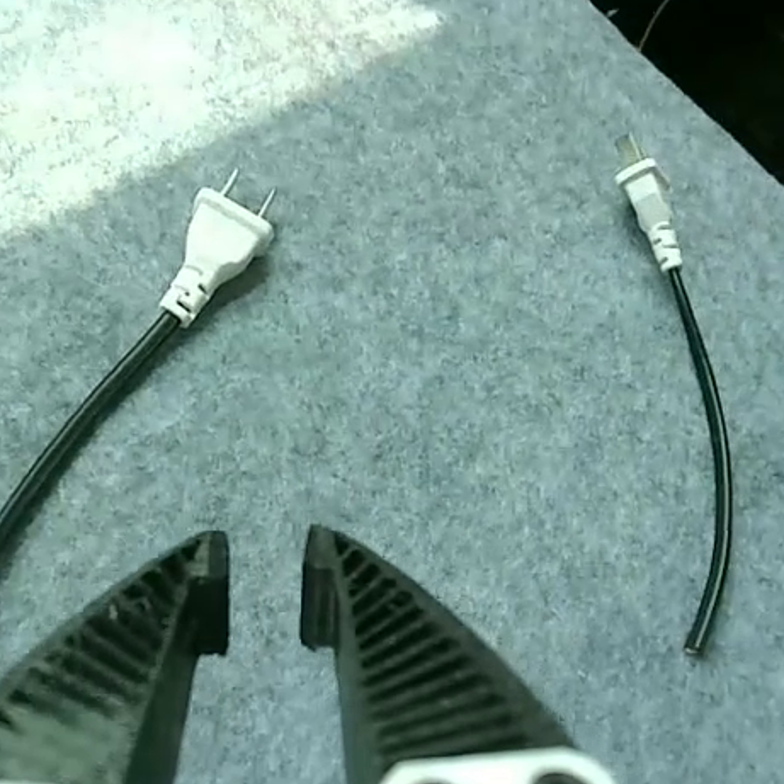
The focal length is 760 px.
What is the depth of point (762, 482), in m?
0.260
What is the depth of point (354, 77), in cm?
28.1
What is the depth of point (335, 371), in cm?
22.8
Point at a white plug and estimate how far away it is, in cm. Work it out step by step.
Pixel: (227, 233)
Endpoints: (186, 239), (251, 260)
Span in the image = √((251 − 186)² + (260 − 239)²) = 68 px
Real span ≈ 1.9 cm
Depth = focal length × real span ÷ span in the image = 760 × 1.9 ÷ 68 = 21.2 cm
